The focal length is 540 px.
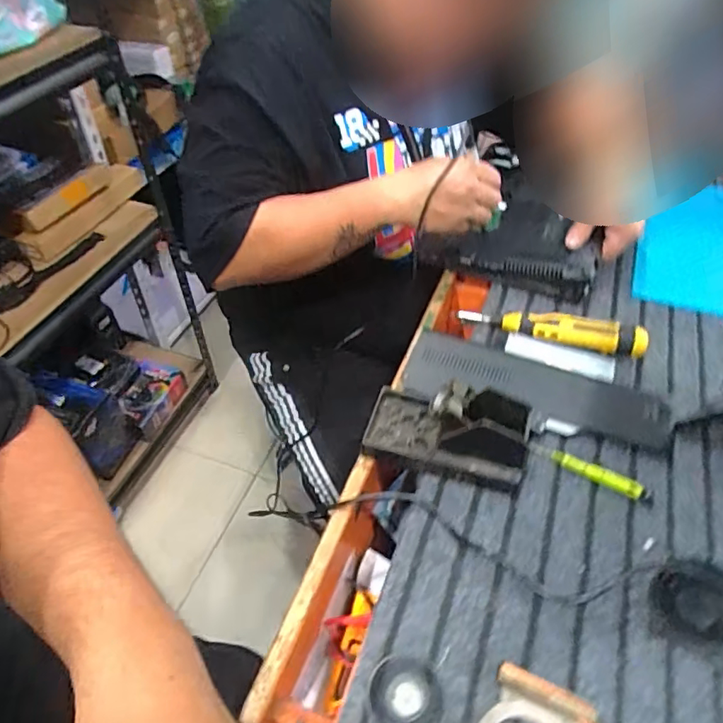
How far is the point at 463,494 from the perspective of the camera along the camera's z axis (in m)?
0.535

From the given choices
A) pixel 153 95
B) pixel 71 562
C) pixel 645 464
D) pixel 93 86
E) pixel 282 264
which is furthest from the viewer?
pixel 153 95

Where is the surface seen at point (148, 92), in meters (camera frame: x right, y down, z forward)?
(-0.546, -0.692, 1.389)

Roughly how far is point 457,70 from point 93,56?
59.4 cm

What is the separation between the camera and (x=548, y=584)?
0.471 metres

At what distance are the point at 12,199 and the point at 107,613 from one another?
42.29 inches

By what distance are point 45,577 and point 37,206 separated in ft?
3.258

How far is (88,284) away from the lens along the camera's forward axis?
3.610 ft

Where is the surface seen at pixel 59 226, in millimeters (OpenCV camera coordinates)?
(-598, -268, 1071)

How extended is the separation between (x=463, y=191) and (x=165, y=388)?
104.4 centimetres

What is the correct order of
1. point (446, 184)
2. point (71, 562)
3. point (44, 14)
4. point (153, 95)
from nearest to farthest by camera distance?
point (71, 562), point (446, 184), point (44, 14), point (153, 95)

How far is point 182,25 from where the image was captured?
159.5 centimetres

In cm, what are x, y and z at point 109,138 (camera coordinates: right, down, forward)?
(-57.9, -51.3, 124.2)

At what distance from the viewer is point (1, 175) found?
1175mm

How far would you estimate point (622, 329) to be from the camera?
0.653m

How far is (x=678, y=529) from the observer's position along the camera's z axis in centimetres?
50.8

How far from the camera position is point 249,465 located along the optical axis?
4.697 ft

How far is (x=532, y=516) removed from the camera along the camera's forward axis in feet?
1.705

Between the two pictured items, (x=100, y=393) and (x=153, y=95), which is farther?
(x=153, y=95)

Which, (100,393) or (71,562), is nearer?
(71,562)

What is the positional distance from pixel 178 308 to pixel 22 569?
5.972ft

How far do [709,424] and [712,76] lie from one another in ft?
3.066

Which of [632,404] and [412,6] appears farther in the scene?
[412,6]
